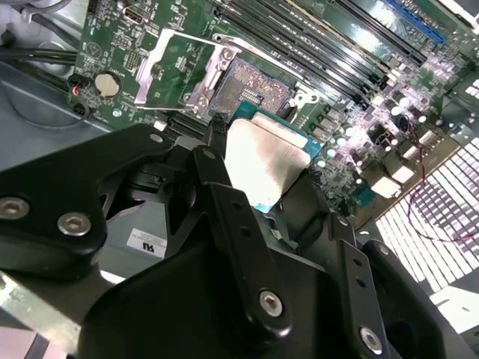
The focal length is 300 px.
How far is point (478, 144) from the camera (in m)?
0.237
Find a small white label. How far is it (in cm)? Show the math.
Pixel: (142, 241)
Edge pixels: (144, 252), (151, 234)
Size in pixels = √((151 - 144)² + (252 - 234)²) = 19 px
Real size ≈ 1.4 cm
Distance = focal length · real size / size in pixels = 300 · 1.4 / 19 = 22.1 cm
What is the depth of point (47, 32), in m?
0.250
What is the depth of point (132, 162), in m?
0.088
